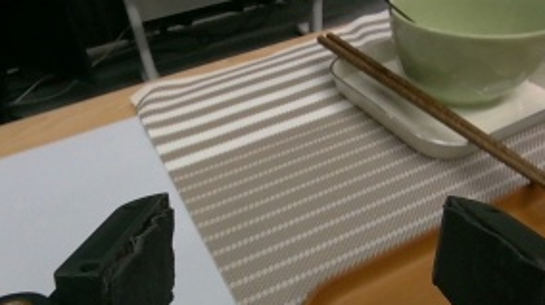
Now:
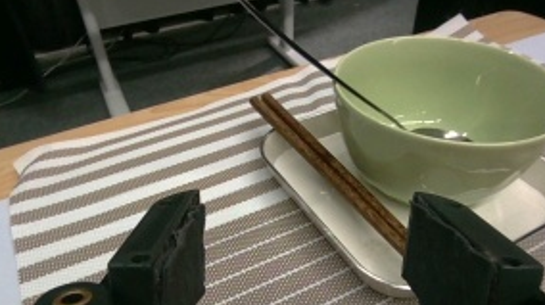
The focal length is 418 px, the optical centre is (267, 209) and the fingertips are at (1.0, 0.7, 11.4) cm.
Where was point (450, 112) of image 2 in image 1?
[482, 27]
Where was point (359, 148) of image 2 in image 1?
[411, 59]
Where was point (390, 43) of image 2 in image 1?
out of view
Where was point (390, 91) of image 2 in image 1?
[433, 18]
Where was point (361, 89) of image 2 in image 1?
[411, 15]
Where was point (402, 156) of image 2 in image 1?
[445, 54]
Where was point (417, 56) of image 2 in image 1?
out of view
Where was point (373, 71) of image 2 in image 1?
[418, 5]
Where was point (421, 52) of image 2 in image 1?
out of view
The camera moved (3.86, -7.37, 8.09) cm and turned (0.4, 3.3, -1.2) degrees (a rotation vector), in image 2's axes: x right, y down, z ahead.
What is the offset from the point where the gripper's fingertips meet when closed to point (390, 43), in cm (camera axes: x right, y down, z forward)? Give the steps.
In image 1: out of view, so can't triangulate
Estimated depth: about 26.5 cm
Right of the camera = (x - centre x) * depth / focal length = (390 - 267) * 26.5 / 418 = 7.8 cm
Down from the camera = (y - centre y) * depth / focal length = (43 - 209) * 26.5 / 418 = -10.5 cm
From the fingertips = (right, down, depth) - fingertips = (7.8, -10.5, 26.5) - (1.0, 0.7, 11.4) = (6.8, -11.2, 15.1) cm
Would closing now pinch that exact spot? no
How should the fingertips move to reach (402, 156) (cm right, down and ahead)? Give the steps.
In image 1: (445, 54)
Lens distortion: small
Without the rotation = (445, 54) rotated by (-0.4, -3.3, 1.2) degrees = (420, 64)
Disparity in y = 64 - 156 = -92 px
Pixels from centre = 64 - 209 = -145 px
Depth = (focal length * move down - pixels from centre * move ahead) / disparity = (418 * (-7.37) - (-145) * 8.09) / (-92) = (-3080.66 - (-1173.05)) / (-92) = -1907.61 / (-92) = 20.7 cm
Right of the camera = (x - centre x) * depth / focal length = (402 - 267) * 20.7 / 418 = 6.7 cm
Down from the camera = (y - centre y) * depth / focal length = (156 - 209) * 20.7 / 418 = -2.6 cm
From the fingertips = (right, down, depth) - fingertips = (6.7, -2.6, 20.7) - (1.0, 0.7, 11.4) = (5.7, -3.3, 9.3) cm
Would closing now pinch that exact spot? no
